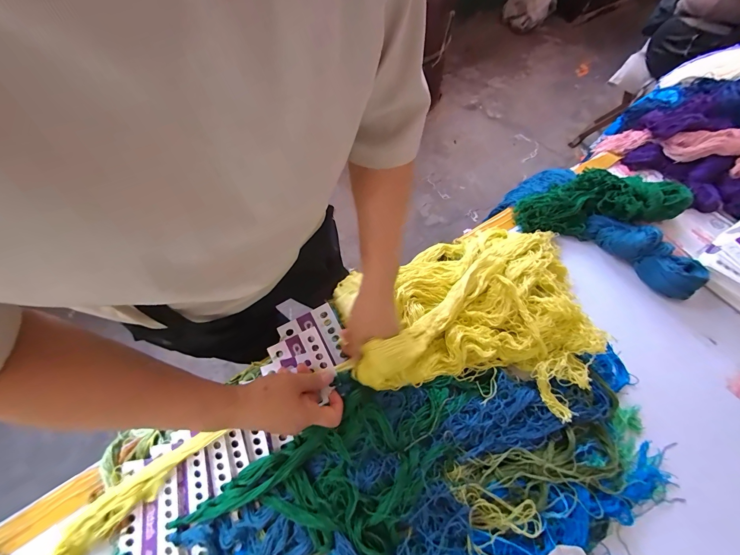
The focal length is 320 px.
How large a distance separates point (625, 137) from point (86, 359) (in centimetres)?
110.4

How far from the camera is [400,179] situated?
1.267 feet

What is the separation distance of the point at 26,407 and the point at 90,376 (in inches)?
1.64

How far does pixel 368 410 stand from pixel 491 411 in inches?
7.43

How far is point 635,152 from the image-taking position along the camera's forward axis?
0.77m

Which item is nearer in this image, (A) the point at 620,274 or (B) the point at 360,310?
(B) the point at 360,310

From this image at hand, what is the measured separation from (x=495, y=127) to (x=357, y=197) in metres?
1.79

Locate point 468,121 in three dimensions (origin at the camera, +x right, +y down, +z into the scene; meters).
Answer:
(0.589, -0.935, 1.900)

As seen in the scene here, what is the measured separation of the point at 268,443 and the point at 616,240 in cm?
74.4

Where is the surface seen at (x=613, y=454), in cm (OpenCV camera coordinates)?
(36.0, 26.1, 47.1)

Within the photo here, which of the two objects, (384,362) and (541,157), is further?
(541,157)

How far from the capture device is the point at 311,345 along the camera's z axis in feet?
1.48

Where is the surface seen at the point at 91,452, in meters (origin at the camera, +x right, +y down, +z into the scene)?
(-0.918, 0.575, 1.048)

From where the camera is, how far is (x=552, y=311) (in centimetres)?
50.3

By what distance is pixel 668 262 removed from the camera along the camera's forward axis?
1.949ft

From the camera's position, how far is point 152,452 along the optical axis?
44.0cm

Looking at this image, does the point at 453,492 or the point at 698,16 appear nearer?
the point at 453,492

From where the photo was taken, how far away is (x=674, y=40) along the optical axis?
1.27m

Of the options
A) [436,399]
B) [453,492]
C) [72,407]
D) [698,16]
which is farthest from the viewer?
[698,16]

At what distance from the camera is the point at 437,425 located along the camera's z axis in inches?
17.74

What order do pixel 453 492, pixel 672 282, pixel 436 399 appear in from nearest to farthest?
1. pixel 453 492
2. pixel 436 399
3. pixel 672 282

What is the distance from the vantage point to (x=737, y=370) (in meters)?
0.57

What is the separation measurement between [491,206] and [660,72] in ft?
2.68
